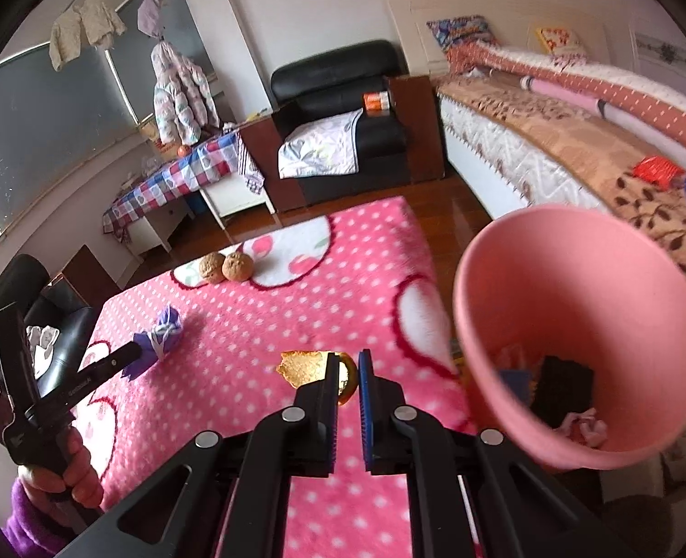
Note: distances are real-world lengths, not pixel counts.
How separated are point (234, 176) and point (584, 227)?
1527mm

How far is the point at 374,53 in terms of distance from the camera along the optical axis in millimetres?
1276

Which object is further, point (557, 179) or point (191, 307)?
point (557, 179)

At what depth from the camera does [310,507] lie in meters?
0.13

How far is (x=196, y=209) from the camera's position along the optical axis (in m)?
2.00

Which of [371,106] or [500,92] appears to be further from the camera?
[371,106]

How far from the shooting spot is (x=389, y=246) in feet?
0.85

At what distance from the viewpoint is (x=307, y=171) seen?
4.101ft

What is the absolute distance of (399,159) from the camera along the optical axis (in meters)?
1.23

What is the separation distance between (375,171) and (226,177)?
80.2 cm

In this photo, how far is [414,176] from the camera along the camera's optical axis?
4.218 ft

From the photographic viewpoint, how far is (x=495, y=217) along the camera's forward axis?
0.83 meters

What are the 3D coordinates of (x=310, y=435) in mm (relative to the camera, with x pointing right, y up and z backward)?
(-10, -45, -72)

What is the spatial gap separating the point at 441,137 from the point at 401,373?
1.35 m

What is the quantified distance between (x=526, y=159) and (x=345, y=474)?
68.2 cm

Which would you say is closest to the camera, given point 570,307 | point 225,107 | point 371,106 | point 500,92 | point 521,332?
point 570,307

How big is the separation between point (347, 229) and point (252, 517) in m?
0.28

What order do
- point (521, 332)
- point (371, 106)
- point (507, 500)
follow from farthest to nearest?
point (371, 106)
point (521, 332)
point (507, 500)

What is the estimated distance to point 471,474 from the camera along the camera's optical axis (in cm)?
5.8

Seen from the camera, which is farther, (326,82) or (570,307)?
(326,82)

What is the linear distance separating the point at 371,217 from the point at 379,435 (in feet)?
0.84

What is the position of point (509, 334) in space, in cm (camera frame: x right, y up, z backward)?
(19.0, -6.2, -27.6)

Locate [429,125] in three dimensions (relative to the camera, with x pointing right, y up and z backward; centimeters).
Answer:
(38.9, 70.0, -109.8)
